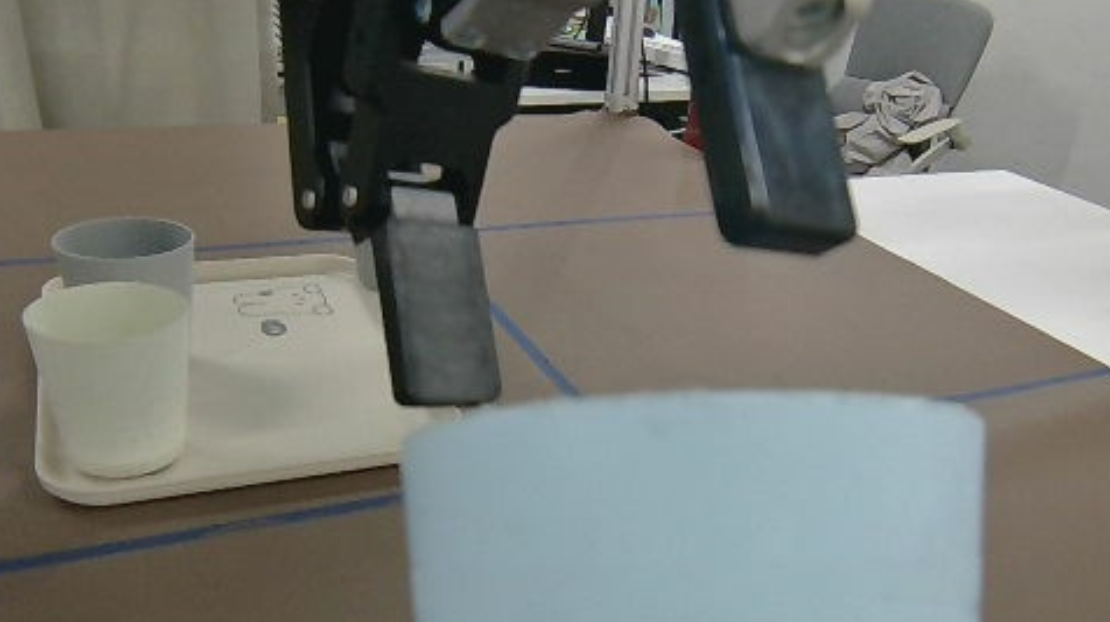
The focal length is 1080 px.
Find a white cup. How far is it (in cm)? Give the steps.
Location: (113, 341)
Edges: (107, 283), (107, 476)
Size in the image = 476 − 283 = 193 px
Actual size ≈ 10.0 cm
Depth = focal length × actual size ÷ size in the image = 1080 × 10.0 ÷ 193 = 56.0 cm
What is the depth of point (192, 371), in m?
0.670
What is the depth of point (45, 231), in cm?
86.4
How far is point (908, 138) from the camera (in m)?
2.744
